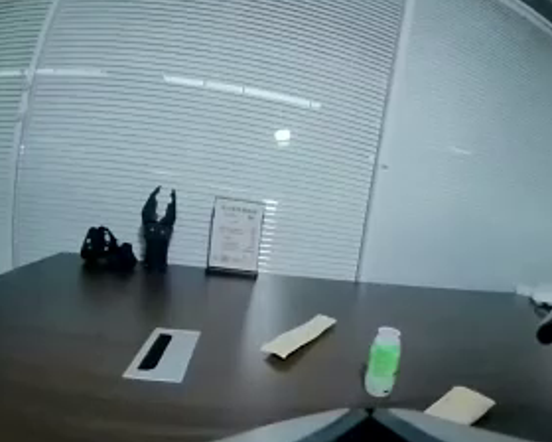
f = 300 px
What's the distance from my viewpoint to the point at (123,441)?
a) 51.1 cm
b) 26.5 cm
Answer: b)
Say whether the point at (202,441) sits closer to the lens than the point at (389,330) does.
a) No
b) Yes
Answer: b)
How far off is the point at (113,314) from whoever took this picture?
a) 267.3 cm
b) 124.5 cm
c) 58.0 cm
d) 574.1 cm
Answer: c)
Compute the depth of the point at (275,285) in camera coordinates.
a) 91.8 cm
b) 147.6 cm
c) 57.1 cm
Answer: a)
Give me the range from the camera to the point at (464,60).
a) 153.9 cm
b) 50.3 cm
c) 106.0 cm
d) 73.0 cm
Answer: c)
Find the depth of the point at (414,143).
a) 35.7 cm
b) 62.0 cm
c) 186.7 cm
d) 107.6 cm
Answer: d)
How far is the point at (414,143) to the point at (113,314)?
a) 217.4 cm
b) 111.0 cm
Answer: b)
